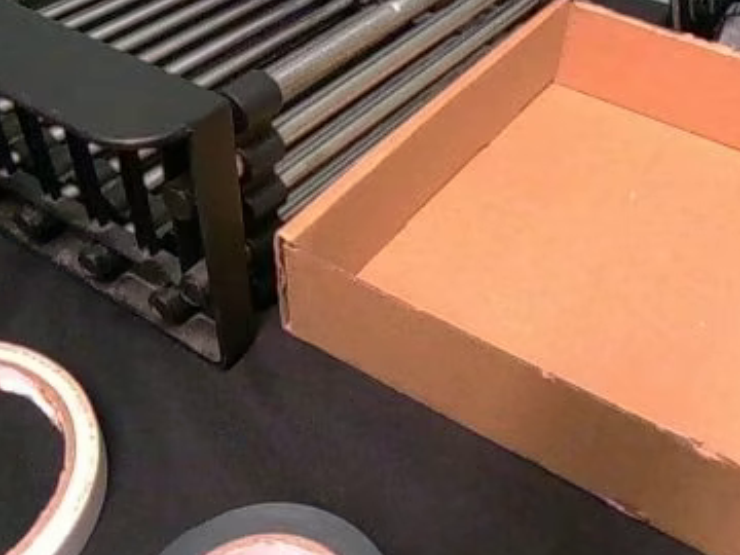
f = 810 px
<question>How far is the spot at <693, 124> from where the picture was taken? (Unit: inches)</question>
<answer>13.7 inches</answer>
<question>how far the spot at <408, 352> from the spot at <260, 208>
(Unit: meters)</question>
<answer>0.059 meters</answer>
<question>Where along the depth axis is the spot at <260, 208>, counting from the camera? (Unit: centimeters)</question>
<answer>23.4 centimeters</answer>
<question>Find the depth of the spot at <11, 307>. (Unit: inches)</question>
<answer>10.6 inches</answer>
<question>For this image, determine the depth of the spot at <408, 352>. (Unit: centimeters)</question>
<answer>23.0 centimeters</answer>
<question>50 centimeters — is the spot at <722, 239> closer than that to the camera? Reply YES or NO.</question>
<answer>YES</answer>
